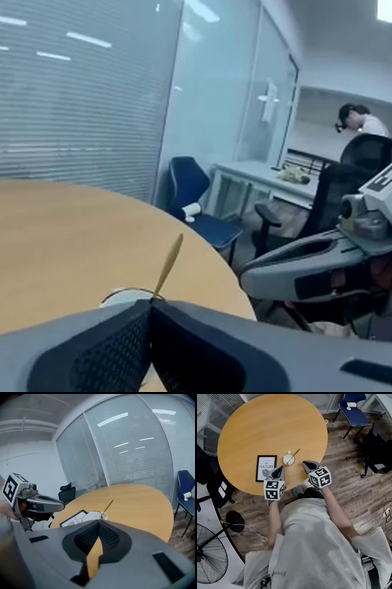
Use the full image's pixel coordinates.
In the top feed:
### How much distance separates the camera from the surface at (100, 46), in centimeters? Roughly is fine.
76 cm

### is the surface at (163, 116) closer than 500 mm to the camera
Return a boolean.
false

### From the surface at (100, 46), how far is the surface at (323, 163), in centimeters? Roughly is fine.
398 cm

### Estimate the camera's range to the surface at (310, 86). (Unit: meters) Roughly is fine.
3.38 m

